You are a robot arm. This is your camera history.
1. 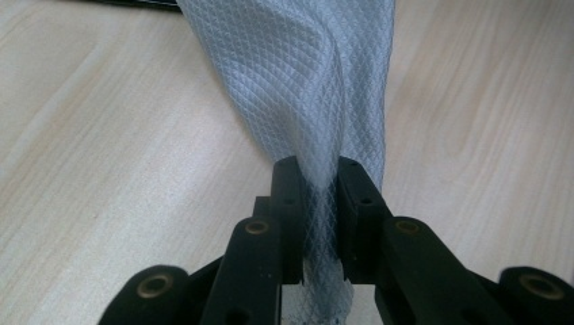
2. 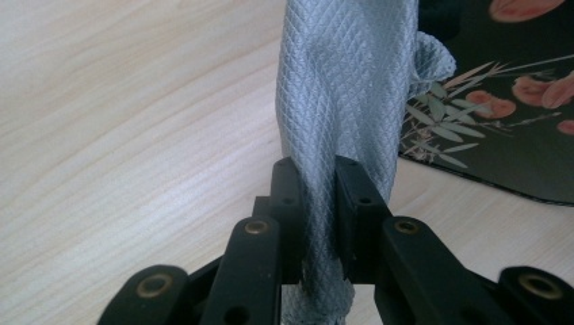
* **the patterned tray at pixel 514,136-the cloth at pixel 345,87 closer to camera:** the cloth
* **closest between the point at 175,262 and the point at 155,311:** the point at 155,311
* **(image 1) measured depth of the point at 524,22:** 15.6 cm
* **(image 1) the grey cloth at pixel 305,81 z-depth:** 8.3 cm
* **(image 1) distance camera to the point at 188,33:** 12.9 cm
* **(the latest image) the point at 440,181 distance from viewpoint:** 18.9 cm
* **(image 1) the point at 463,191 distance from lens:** 13.4 cm
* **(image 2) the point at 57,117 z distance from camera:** 17.9 cm
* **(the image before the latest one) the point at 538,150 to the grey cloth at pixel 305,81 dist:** 13.3 cm
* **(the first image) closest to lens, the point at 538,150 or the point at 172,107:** the point at 172,107
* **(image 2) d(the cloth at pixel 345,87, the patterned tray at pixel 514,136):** 9.4 cm
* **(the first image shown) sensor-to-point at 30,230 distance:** 10.7 cm
